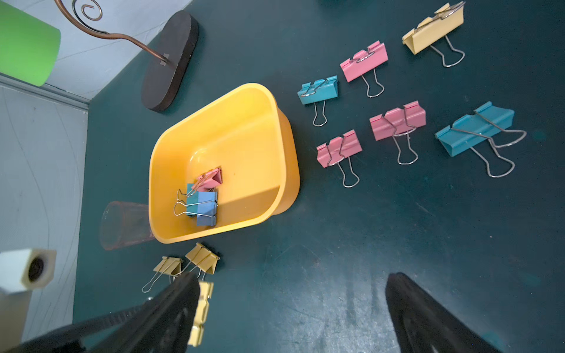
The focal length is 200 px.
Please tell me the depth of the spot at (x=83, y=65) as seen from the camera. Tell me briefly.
About 561 millimeters from the camera.
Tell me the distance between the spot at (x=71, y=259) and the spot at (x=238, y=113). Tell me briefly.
Best guess: 637 millimeters.
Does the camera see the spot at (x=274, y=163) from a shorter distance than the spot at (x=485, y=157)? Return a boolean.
false
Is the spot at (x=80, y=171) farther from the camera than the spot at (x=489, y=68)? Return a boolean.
true
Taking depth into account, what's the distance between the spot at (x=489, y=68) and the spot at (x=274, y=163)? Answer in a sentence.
It's about 255 millimeters.
